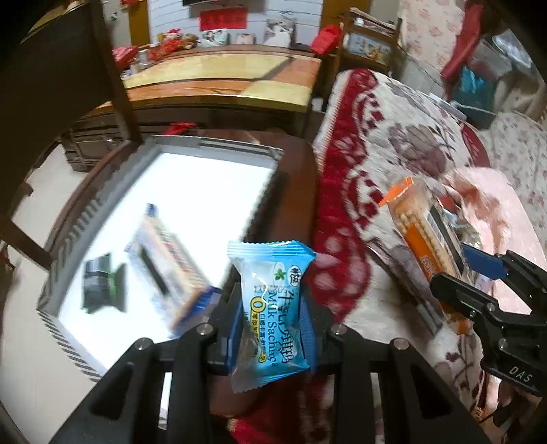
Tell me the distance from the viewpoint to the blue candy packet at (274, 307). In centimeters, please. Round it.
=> Roughly 10 cm
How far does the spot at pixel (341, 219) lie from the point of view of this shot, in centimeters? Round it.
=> Roughly 27 cm
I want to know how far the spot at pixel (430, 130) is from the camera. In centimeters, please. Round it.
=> Roughly 34 cm
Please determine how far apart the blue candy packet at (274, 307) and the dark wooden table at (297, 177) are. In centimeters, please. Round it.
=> Roughly 22 cm
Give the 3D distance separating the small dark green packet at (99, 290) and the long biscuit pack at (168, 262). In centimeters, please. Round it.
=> Roughly 10 cm
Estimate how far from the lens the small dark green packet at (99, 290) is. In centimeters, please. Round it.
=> Roughly 16 cm
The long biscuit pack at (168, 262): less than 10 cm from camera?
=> No
